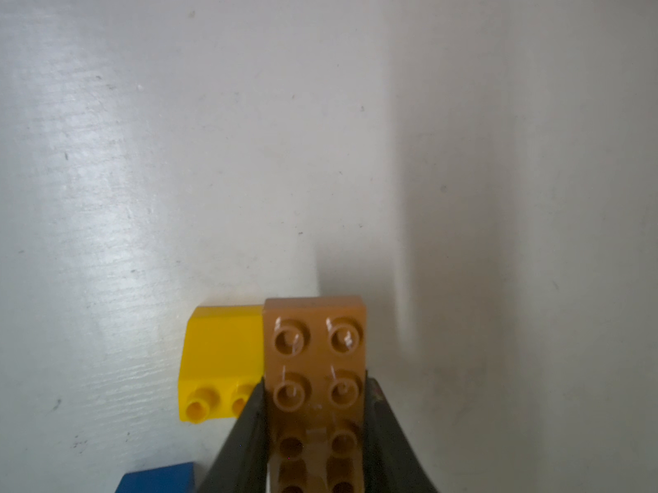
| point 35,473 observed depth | 11.8 cm |
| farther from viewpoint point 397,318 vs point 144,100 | point 397,318 |
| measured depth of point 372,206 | 14.1 cm |
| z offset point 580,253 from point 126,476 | 5.9 cm |
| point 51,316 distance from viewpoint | 10.9 cm |
